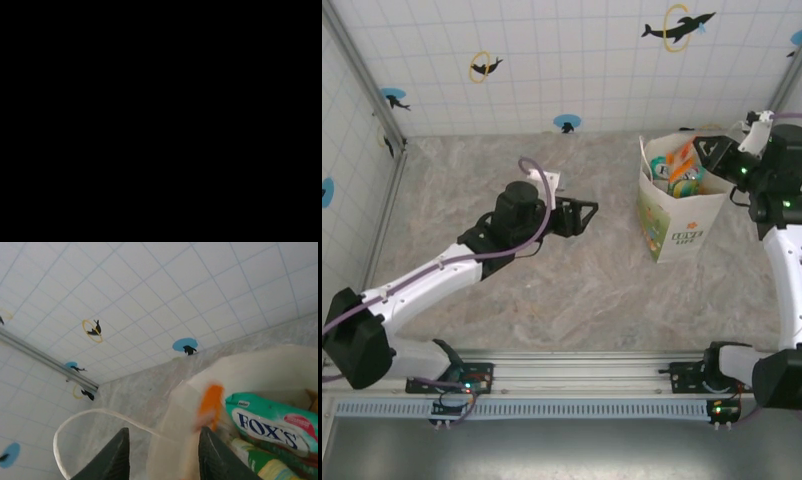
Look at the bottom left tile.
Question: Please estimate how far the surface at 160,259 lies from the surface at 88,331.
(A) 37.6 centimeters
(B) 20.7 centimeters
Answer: A

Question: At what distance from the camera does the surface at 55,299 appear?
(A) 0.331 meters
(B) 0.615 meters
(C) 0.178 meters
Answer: B

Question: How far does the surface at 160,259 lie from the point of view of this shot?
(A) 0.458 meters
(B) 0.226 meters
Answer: A

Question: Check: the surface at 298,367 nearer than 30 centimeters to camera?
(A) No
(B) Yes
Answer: B

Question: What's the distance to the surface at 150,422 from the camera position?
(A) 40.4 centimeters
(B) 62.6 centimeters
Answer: B

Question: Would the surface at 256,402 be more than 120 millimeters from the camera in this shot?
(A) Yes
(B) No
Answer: A

